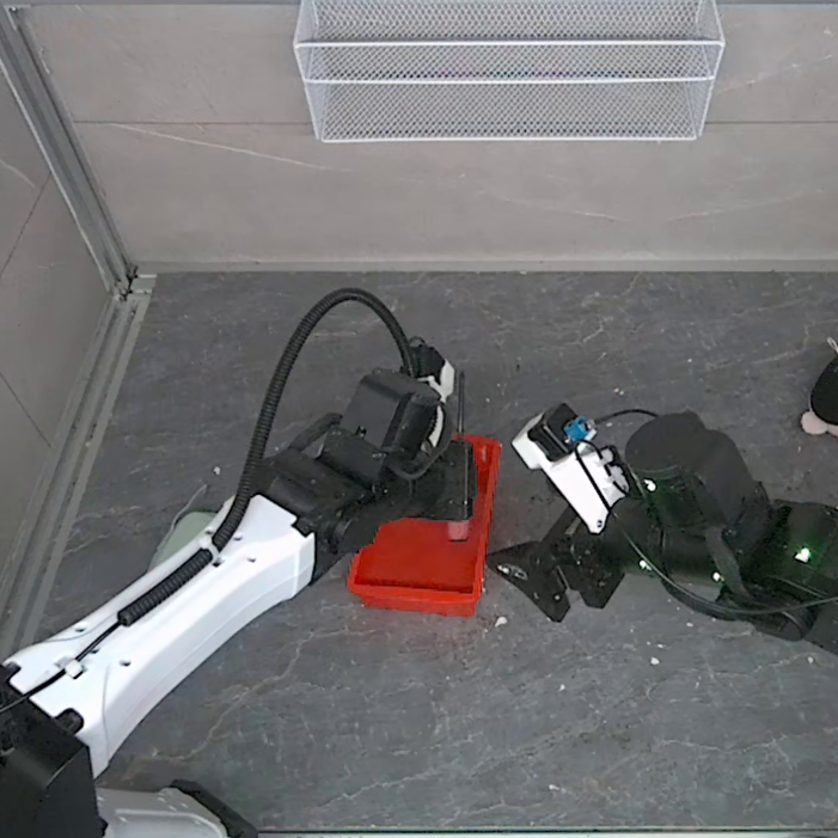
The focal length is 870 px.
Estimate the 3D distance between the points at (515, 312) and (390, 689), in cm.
52.2
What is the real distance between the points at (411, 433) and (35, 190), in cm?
70.0
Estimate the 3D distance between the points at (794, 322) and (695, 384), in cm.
18.2
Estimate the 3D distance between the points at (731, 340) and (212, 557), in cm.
81.1
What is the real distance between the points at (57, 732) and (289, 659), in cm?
49.0
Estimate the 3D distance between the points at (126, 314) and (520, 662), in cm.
73.4
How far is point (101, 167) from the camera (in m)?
1.181
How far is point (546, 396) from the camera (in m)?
1.096
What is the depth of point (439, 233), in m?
1.231
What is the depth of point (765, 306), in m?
1.194
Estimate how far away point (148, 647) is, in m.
0.467
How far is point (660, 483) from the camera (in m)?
0.560
